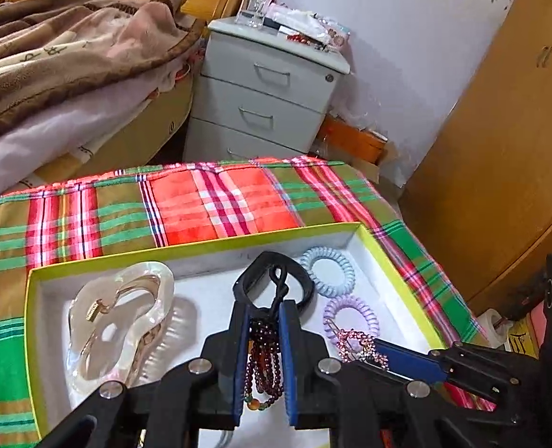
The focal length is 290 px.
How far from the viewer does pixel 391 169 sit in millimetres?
1393

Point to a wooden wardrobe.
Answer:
(542, 145)

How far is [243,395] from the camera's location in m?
0.07

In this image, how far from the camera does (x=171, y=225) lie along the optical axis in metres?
0.23

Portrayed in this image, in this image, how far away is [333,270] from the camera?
0.26 metres

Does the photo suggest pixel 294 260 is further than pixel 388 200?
No

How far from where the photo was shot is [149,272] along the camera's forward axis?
0.16 m

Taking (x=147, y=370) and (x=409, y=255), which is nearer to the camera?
(x=147, y=370)

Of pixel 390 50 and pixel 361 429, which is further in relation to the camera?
pixel 390 50

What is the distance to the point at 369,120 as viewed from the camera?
109.9cm

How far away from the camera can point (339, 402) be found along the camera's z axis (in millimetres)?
64

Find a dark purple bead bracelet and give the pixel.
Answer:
[265, 356]

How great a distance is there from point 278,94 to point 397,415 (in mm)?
824

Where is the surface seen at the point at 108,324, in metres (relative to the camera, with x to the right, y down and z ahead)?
(-0.097, 0.058, 0.143)

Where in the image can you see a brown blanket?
(7, 60)

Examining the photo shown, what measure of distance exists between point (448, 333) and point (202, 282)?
0.26 m

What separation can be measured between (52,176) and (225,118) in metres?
0.56

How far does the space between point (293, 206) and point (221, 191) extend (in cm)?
7.5

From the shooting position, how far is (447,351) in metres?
0.16

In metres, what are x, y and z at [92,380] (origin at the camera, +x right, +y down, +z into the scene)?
(-0.091, 0.078, 0.109)
